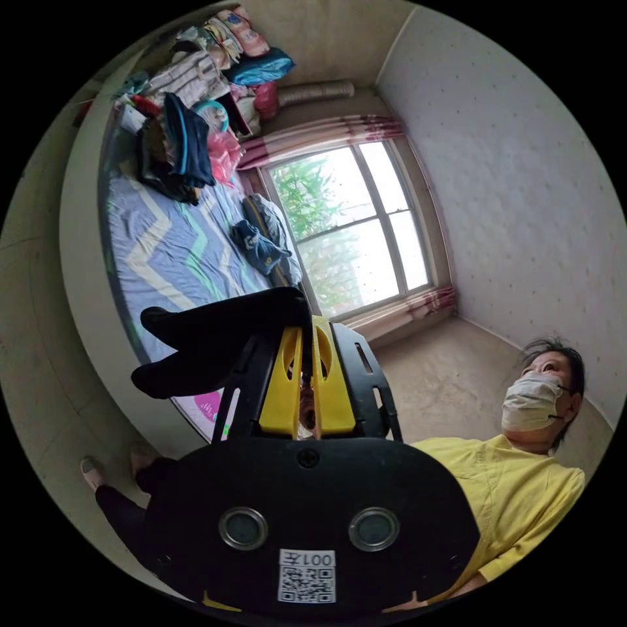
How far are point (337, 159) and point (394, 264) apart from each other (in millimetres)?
1980

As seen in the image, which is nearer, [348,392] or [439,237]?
[348,392]

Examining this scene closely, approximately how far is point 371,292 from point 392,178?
202.7 cm

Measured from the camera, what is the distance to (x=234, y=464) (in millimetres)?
42

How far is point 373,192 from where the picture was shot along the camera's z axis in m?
2.490

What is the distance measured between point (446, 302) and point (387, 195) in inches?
83.98

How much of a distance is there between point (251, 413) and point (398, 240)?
10.978 feet

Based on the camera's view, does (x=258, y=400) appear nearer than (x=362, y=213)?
Yes

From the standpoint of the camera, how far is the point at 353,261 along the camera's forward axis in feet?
9.480

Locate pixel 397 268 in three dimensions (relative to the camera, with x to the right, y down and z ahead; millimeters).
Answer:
(1404, -860, 2929)

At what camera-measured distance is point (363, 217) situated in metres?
2.650

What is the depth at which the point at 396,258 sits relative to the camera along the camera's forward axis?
287.3 cm

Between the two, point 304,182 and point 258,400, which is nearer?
point 258,400

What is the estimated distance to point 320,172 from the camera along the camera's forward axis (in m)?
2.352

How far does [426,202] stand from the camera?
2.351m

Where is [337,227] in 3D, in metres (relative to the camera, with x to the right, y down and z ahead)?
(0.339, -1.422, 2.690)

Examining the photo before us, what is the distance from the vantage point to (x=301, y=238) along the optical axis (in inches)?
107.12

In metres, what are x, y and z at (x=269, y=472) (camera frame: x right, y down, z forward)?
(-0.013, 0.045, 0.042)

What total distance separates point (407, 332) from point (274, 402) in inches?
133.34

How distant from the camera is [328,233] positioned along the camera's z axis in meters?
2.714

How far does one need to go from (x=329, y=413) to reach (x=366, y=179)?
335.4 centimetres
